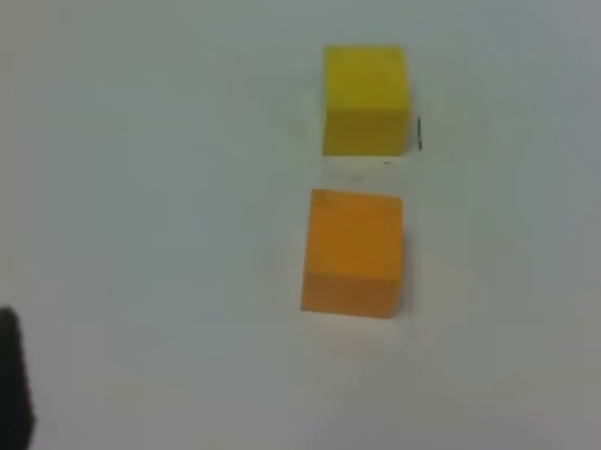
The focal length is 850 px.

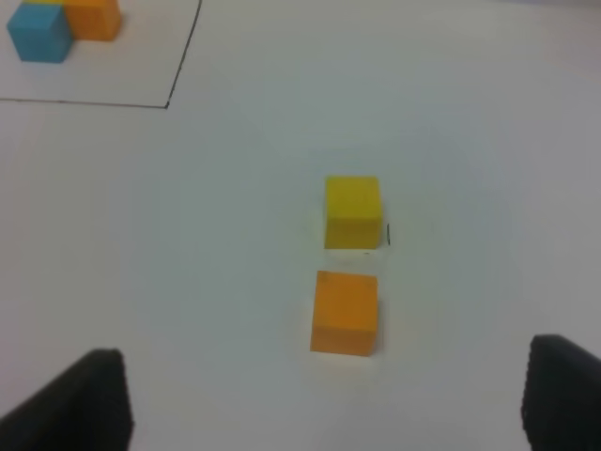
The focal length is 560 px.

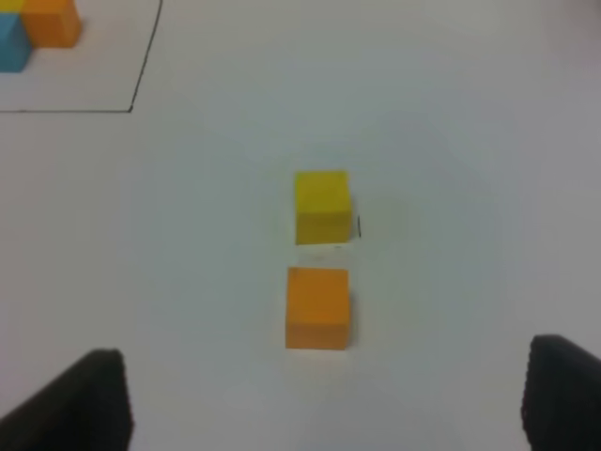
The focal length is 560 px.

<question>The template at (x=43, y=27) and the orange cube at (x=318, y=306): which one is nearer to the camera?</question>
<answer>the orange cube</answer>
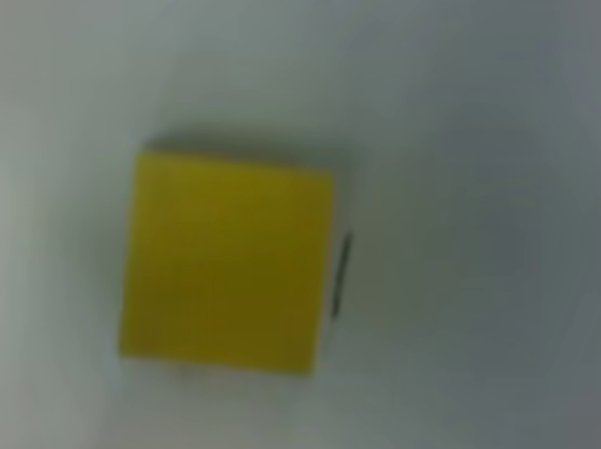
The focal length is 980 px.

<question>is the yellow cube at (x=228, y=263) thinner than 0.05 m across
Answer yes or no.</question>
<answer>yes</answer>
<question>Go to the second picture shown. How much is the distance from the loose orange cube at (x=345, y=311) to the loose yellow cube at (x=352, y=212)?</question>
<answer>0.080 m</answer>
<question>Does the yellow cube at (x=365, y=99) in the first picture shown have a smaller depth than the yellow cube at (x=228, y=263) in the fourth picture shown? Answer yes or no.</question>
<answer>no</answer>
